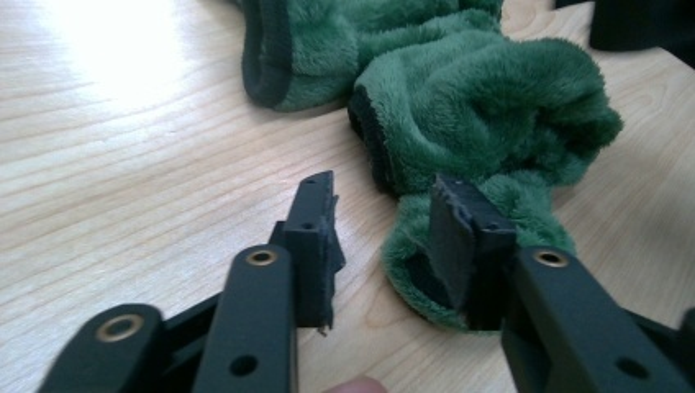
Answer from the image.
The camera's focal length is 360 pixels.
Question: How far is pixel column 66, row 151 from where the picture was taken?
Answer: The range from the camera to pixel column 66, row 151 is 11.0 centimeters.

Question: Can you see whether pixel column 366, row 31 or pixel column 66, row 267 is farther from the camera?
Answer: Looking at pixel column 366, row 31 and pixel column 66, row 267, the one further back is pixel column 366, row 31.

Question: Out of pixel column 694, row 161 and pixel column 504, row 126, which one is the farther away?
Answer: Between pixel column 694, row 161 and pixel column 504, row 126, the object deeper in the scene is pixel column 694, row 161.

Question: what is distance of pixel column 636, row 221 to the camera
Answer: Pixel column 636, row 221 sits 19.1 centimeters from the camera.

